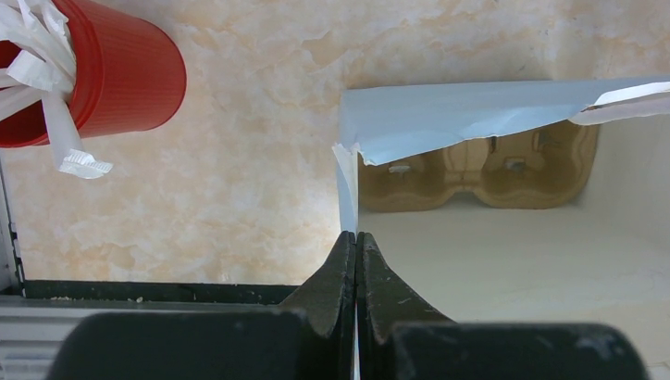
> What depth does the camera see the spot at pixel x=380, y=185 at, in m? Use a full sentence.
The spot at pixel x=380, y=185 lies at roughly 0.389 metres from the camera.
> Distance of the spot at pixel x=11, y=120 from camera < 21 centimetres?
no
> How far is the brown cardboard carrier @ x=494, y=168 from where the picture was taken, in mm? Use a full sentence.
In this image, the depth of the brown cardboard carrier @ x=494, y=168 is roughly 383 millimetres.
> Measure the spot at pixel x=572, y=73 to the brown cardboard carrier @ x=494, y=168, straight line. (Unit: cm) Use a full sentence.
A straight line from the spot at pixel x=572, y=73 to the brown cardboard carrier @ x=494, y=168 would be 11.8 centimetres long.
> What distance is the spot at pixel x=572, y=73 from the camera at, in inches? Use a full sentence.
From the viewpoint of this photo, the spot at pixel x=572, y=73 is 14.7 inches away.
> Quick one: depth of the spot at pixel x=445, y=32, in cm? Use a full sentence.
The distance between the lens and the spot at pixel x=445, y=32 is 37.2 centimetres.
